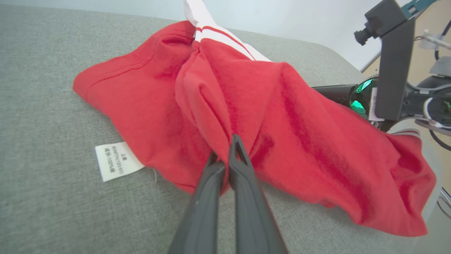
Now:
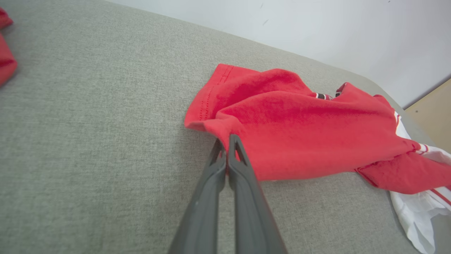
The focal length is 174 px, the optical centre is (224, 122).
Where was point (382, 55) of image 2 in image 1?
[333, 19]
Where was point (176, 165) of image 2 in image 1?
[44, 229]
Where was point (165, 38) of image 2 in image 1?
[49, 40]
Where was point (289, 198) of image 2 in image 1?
[222, 223]
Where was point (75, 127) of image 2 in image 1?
out of view
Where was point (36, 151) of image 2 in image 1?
out of view
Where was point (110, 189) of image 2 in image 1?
out of view
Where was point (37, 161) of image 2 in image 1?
out of view
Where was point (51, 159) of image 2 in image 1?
out of view
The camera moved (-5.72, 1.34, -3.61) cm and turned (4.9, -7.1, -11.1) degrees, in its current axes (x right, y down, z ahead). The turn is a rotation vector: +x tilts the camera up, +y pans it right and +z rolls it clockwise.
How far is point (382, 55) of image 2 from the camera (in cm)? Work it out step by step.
Match in image 1: (333, 19)
Lens distortion: too large to triangulate
Depth ≈ 71.3 cm
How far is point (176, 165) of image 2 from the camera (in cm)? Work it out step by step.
Match in image 1: (44, 229)
Lens distortion: too large to triangulate
Depth ≈ 12.7 cm
